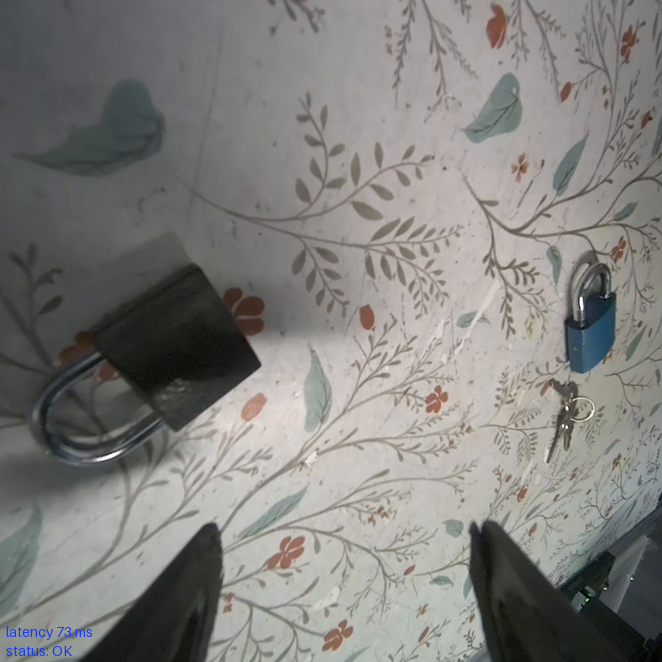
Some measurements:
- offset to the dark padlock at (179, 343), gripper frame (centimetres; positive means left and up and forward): [4.1, 4.4, 2.1]
